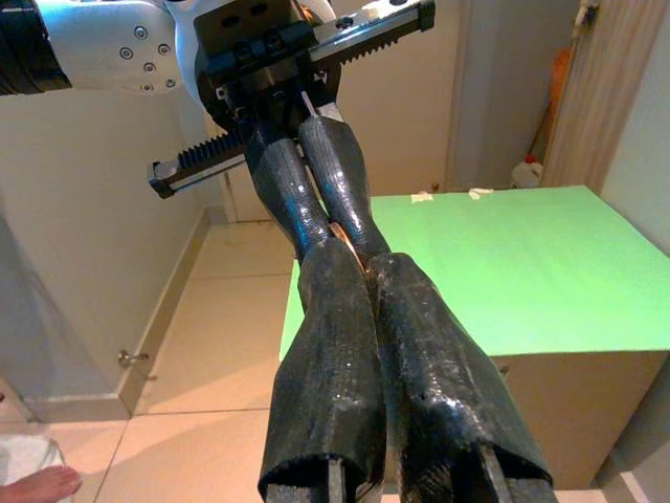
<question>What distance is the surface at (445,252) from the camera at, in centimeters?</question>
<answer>about 71.7 cm</answer>
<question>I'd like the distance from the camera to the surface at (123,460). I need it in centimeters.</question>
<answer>about 97.0 cm</answer>
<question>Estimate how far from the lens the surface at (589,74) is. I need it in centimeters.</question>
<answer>about 103.6 cm</answer>
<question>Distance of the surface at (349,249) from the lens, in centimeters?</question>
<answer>about 9.7 cm</answer>
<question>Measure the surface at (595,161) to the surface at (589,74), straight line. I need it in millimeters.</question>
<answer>about 220 mm</answer>
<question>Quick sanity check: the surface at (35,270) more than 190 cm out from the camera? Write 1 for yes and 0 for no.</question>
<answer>0</answer>
